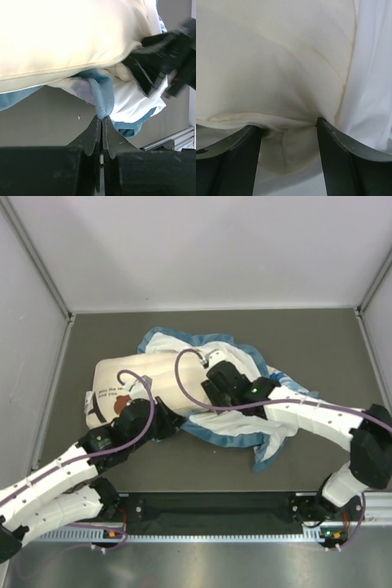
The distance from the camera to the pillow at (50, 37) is 181mm.
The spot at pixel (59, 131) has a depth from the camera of 303mm.
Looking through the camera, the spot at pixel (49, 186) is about 29mm away.
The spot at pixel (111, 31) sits 214mm from the camera.
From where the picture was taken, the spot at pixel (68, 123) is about 316mm away.
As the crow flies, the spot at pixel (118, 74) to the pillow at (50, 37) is 105mm.
